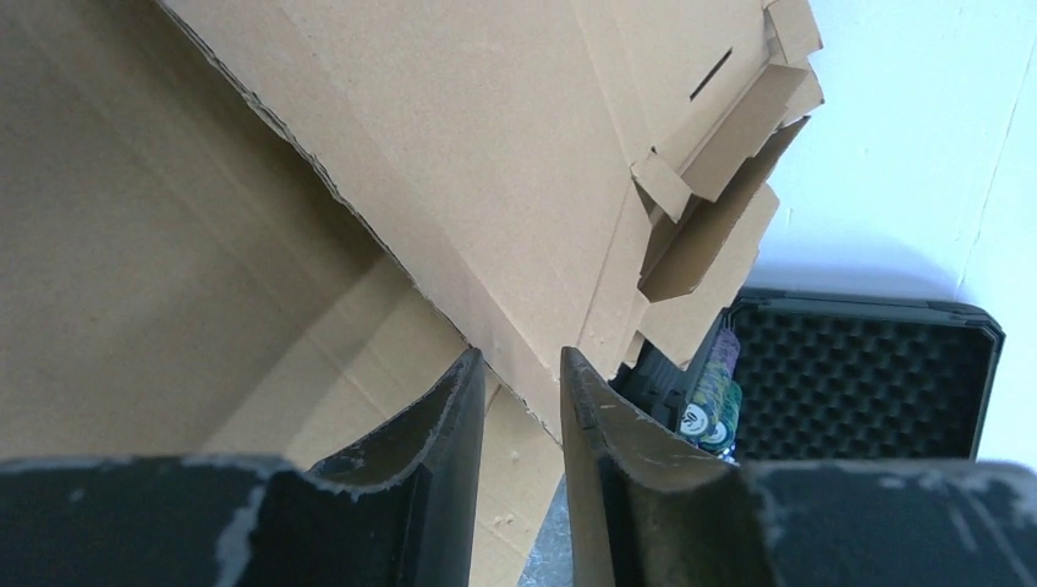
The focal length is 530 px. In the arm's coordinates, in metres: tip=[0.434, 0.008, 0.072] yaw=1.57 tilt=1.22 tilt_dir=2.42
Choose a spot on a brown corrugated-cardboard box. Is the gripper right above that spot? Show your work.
Brown corrugated-cardboard box: pixel (221, 327)
Where the gripper would land: (401, 346)
Gap right in the picture ~ -0.056 m
Gap up in the picture ~ 0.015 m
Picture right, in the arm's axes = (cos(yaw), sin(yaw)) = (cos(1.57), sin(1.57)) = (0.001, 1.000)
Picture up, in the arm's axes = (-sin(yaw), cos(yaw)) = (-1.000, 0.001)
Move = gap right * picture right + gap up * picture up = -0.056 * (0.001, 1.000) + 0.015 * (-1.000, 0.001) = (-0.015, -0.056) m
Target = tip + move = (0.434, 0.008) + (-0.015, -0.056) = (0.419, -0.048) m
Distance to move = sqrt((-0.015)**2 + (-0.056)**2) = 0.058 m
Lined up (within 0.02 m)? 0.058 >= 0.02, so no
